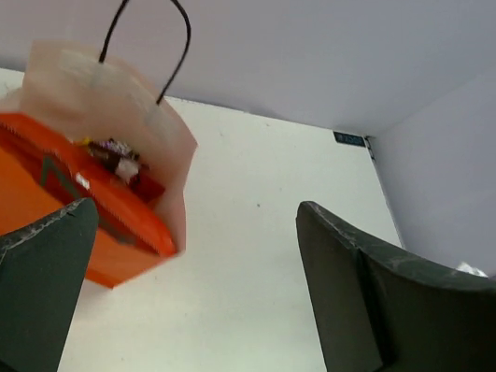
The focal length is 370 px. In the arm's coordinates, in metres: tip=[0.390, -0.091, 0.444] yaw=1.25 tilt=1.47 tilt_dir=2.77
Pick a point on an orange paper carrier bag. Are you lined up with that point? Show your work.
Orange paper carrier bag: pixel (10, 193)
Where the gripper would land if lowered vertically: (53, 339)
Gap right in the image ≈ -0.084 m
Gap up in the image ≈ 0.091 m
Image right, in the arm's axes = (cos(yaw), sin(yaw)) = (cos(1.25), sin(1.25)) = (0.315, 0.949)
Image up, in the arm's axes = (-sin(yaw), cos(yaw)) = (-0.949, 0.315)
Move = gap right × image right + gap up × image up = -0.084 × (0.315, 0.949) + 0.091 × (-0.949, 0.315) = (-0.113, -0.051) m
Goal = tip + move = (0.390, -0.091) + (-0.113, -0.051) = (0.277, -0.142) m
Length of the move = √((-0.113)² + (-0.051)²) = 0.124 m
Lined up (within 0.02 m)? 0.124 ≥ 0.02, so no
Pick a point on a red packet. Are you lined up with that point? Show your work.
Red packet: pixel (142, 186)
Where the gripper would land if lowered vertically: (53, 339)
Gap right in the image ≈ 0.040 m
Gap up in the image ≈ 0.137 m
Image right, in the arm's axes = (cos(yaw), sin(yaw)) = (cos(1.25), sin(1.25)) = (0.315, 0.949)
Image up, in the arm's axes = (-sin(yaw), cos(yaw)) = (-0.949, 0.315)
Move = gap right × image right + gap up × image up = 0.040 × (0.315, 0.949) + 0.137 × (-0.949, 0.315) = (-0.117, 0.081) m
Goal = tip + move = (0.390, -0.091) + (-0.117, 0.081) = (0.273, -0.010) m
Length of the move = √((-0.117)² + 0.081²) = 0.142 m
Lined up (within 0.02 m)? 0.142 ≥ 0.02, so no
